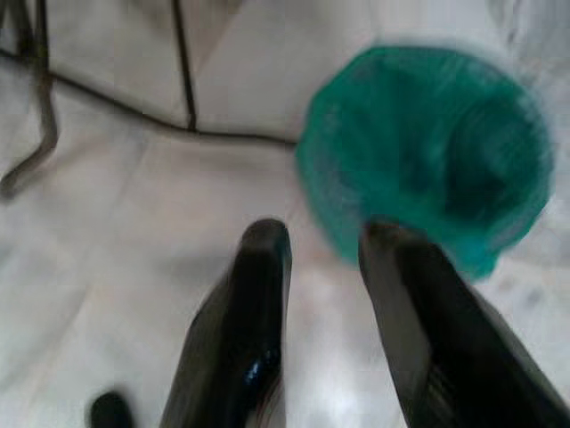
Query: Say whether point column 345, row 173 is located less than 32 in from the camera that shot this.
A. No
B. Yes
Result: B.
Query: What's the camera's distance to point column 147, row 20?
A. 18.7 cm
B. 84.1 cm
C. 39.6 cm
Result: B.
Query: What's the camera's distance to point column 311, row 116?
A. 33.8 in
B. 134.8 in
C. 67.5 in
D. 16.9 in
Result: D.
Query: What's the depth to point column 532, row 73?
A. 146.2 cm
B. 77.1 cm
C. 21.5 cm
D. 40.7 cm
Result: B.
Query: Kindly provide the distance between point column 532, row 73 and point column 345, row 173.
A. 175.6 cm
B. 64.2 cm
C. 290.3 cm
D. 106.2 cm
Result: B.
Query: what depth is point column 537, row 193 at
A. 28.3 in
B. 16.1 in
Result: B.
